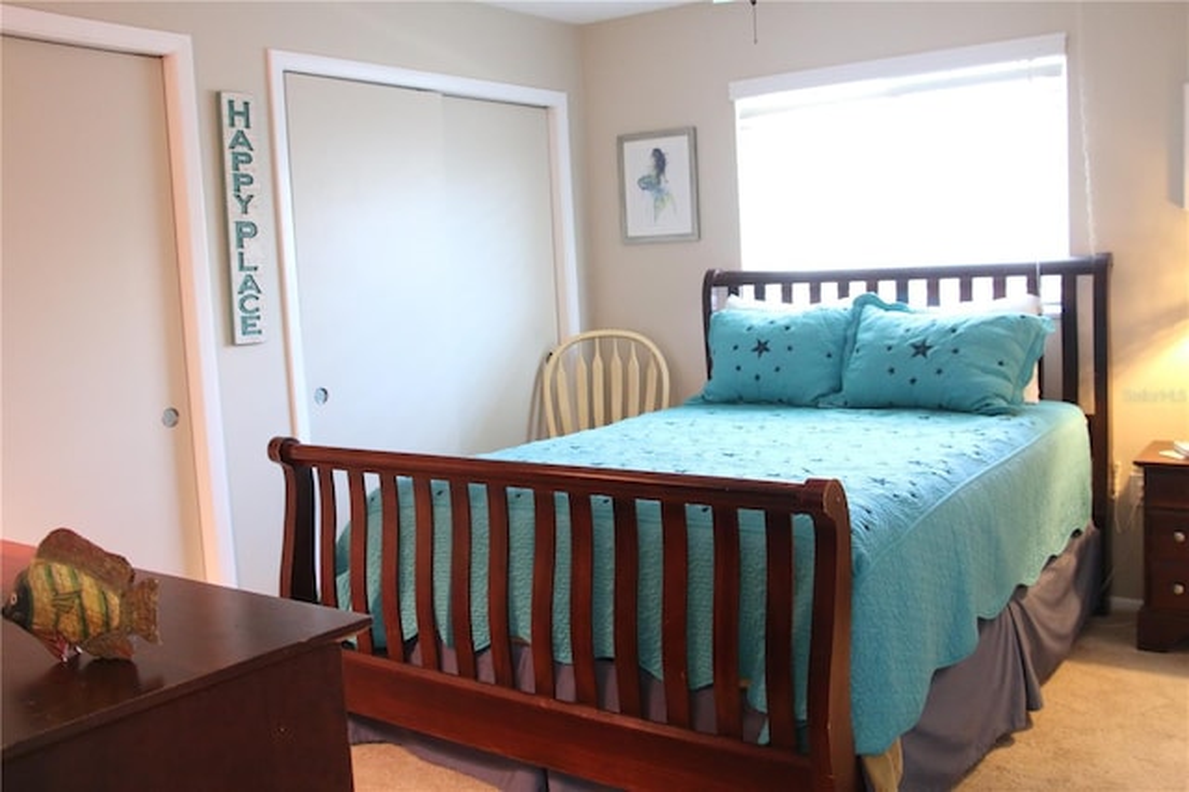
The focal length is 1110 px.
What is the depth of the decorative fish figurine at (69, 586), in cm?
109.5
